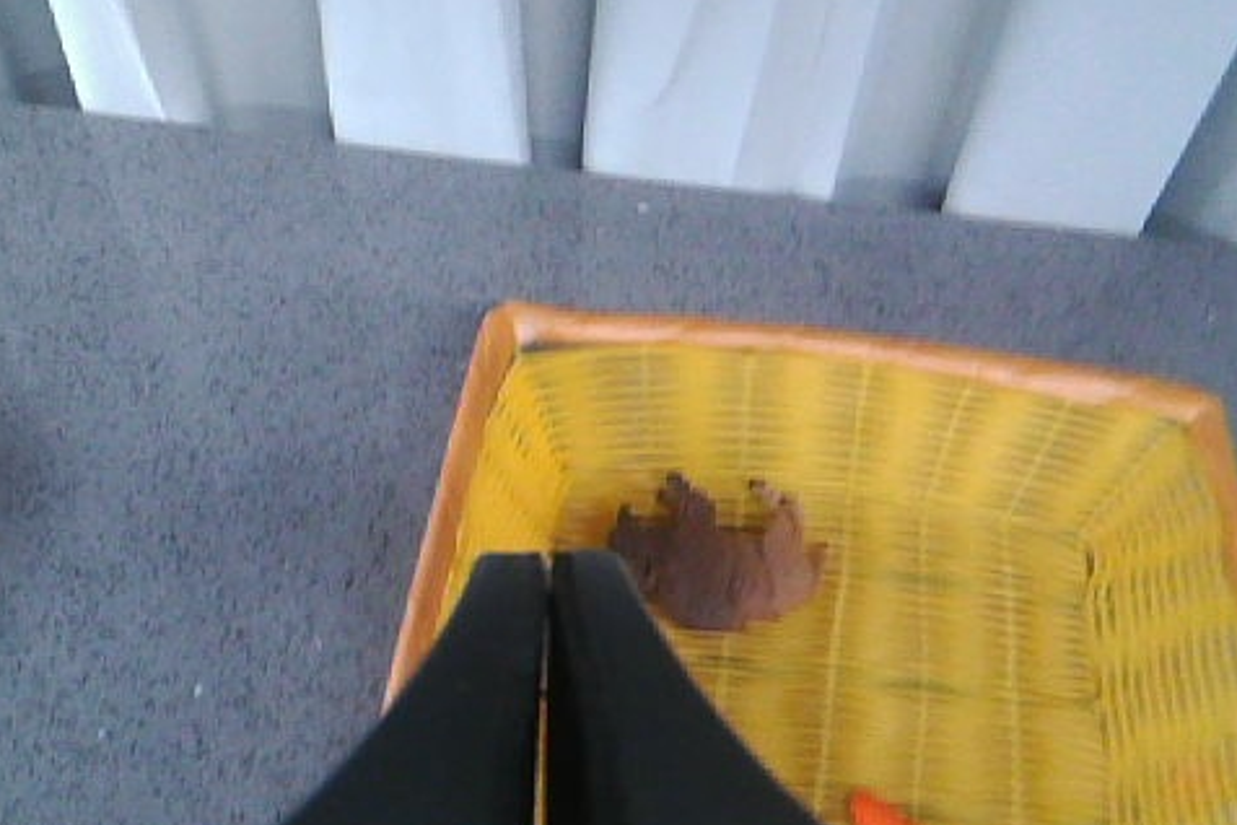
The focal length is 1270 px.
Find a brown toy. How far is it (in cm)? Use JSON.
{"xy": [717, 553], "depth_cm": 47.6}
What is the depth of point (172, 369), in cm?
56.5
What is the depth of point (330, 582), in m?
0.503
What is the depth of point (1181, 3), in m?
0.514
